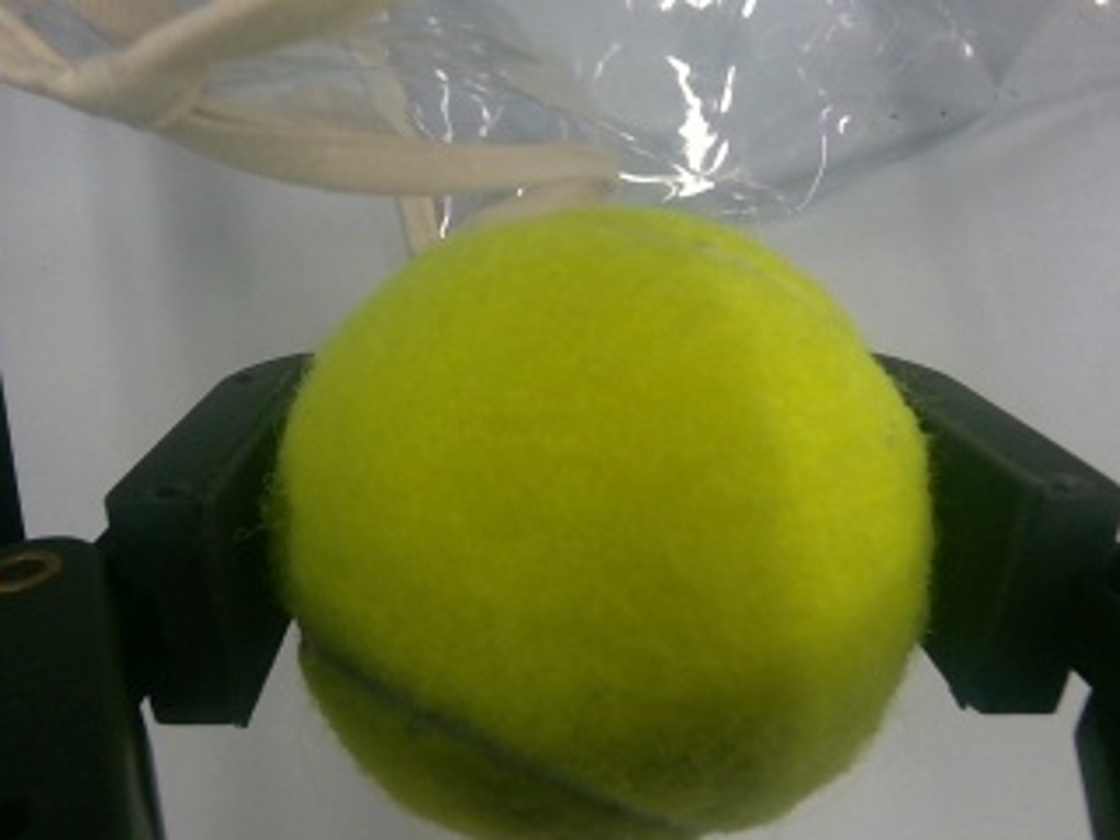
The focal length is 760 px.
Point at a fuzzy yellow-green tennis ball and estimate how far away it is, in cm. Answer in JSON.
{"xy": [603, 551], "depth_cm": 6.4}
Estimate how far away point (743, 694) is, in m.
0.063
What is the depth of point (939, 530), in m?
0.086
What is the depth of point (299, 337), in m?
0.253
